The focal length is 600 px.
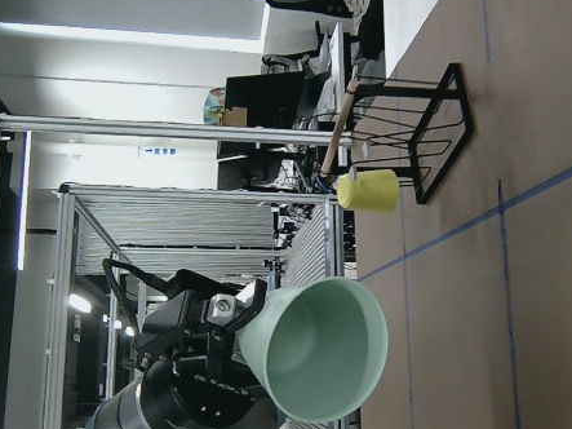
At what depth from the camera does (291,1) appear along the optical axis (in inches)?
137.10

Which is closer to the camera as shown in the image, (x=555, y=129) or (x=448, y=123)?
(x=555, y=129)

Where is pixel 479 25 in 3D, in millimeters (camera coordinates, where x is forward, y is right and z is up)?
(848, 274, 268)

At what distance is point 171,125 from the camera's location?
5.106 feet

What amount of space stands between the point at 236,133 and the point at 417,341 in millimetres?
760

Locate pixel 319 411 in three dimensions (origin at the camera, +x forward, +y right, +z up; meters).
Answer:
(0.436, 0.025, -0.146)

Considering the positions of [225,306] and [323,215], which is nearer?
[225,306]

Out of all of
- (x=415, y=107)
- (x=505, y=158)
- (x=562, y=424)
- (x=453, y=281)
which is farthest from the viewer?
(x=415, y=107)

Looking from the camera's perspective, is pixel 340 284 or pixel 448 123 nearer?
pixel 340 284

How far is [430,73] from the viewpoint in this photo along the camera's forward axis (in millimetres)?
1040

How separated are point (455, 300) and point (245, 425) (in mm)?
455

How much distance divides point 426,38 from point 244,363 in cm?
76.9

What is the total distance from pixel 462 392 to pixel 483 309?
146 millimetres

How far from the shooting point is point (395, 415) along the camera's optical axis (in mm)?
1184

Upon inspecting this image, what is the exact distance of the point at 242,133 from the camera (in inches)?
61.82

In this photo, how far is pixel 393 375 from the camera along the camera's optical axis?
120.1 centimetres

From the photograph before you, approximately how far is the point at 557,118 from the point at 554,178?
0.216 feet

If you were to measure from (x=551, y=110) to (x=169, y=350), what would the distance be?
47.8cm

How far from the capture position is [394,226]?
122.2 centimetres

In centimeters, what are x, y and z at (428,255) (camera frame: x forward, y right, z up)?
(103.0, 24.7, -7.1)

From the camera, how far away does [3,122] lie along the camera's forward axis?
1.512m

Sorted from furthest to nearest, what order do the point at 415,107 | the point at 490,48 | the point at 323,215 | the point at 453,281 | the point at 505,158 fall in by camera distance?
the point at 323,215, the point at 415,107, the point at 453,281, the point at 490,48, the point at 505,158

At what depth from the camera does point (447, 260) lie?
0.943 m
